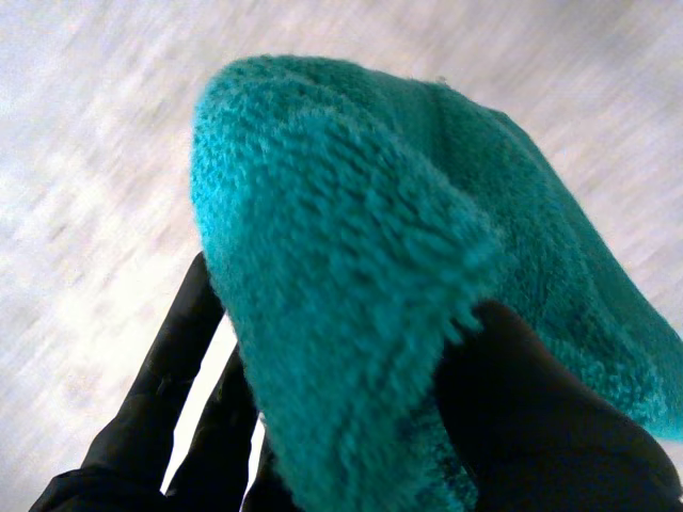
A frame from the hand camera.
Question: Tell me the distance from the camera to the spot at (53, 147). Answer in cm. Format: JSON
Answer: {"estimate_cm": 56.7}

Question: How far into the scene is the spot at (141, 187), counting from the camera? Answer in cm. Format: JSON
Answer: {"estimate_cm": 55.6}

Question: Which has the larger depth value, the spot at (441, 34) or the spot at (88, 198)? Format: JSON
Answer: {"estimate": "spot at (88, 198)"}

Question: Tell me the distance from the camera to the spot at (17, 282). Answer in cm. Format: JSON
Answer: {"estimate_cm": 67.2}

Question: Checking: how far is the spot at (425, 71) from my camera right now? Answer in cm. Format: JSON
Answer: {"estimate_cm": 42.9}

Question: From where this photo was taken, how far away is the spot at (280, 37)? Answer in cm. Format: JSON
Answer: {"estimate_cm": 45.0}

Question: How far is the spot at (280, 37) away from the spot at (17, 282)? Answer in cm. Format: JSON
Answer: {"estimate_cm": 58.0}

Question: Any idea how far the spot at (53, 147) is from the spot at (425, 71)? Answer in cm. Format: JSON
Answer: {"estimate_cm": 50.1}

